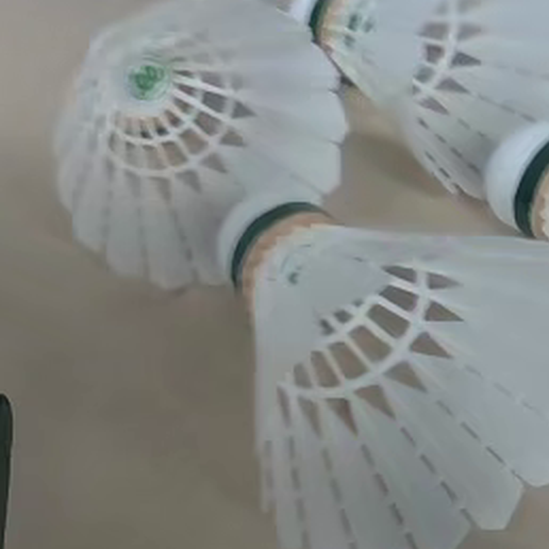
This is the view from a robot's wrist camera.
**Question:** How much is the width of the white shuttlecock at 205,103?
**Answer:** About 7.0cm, judging by the image.

